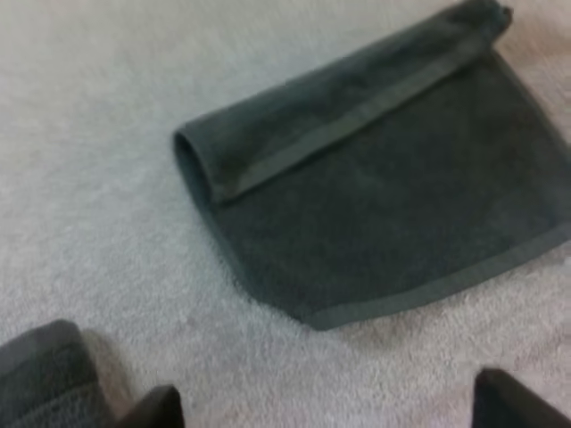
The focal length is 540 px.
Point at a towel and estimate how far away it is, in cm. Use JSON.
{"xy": [383, 197], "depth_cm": 37.2}
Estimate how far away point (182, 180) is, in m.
0.365
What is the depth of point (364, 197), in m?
0.370
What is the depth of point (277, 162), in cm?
36.8
